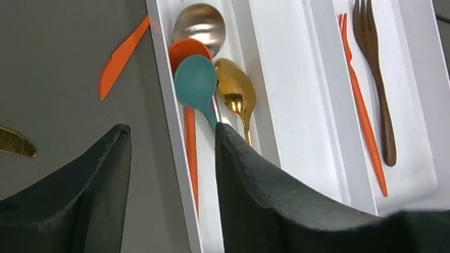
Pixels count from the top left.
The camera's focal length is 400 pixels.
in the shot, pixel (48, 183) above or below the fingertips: below
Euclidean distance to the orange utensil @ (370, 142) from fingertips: 297 mm
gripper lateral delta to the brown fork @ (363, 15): right: 190 mm
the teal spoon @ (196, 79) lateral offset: right: 20 mm
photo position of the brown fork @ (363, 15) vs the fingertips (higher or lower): higher
